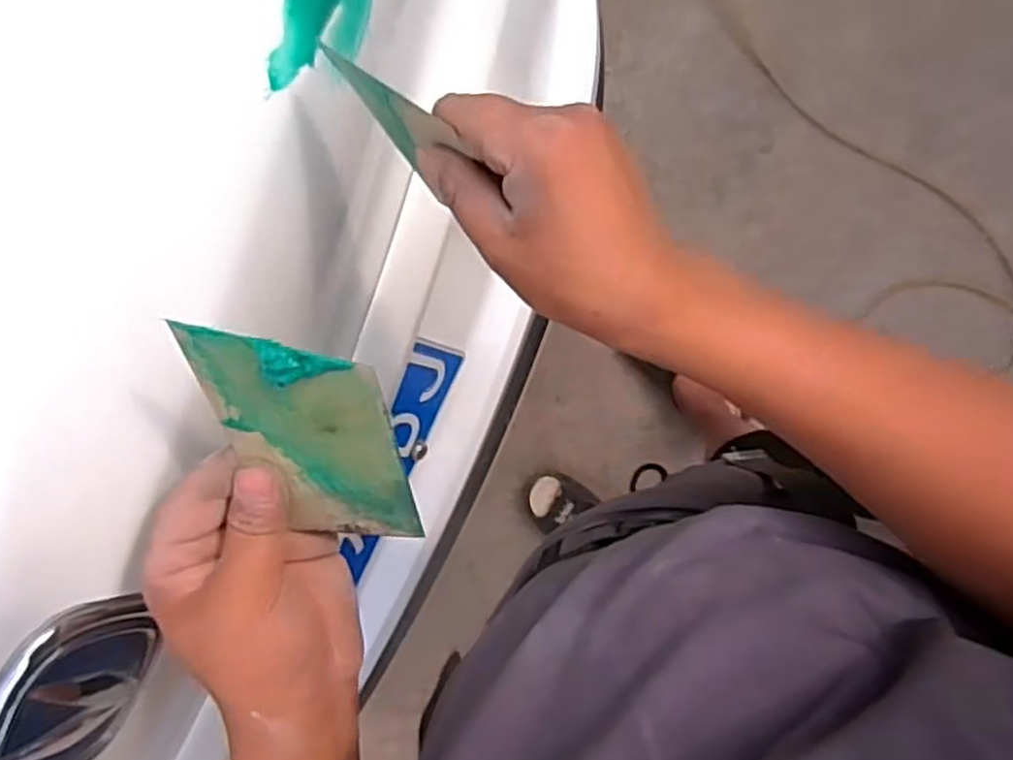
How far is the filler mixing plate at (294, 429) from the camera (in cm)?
32.0
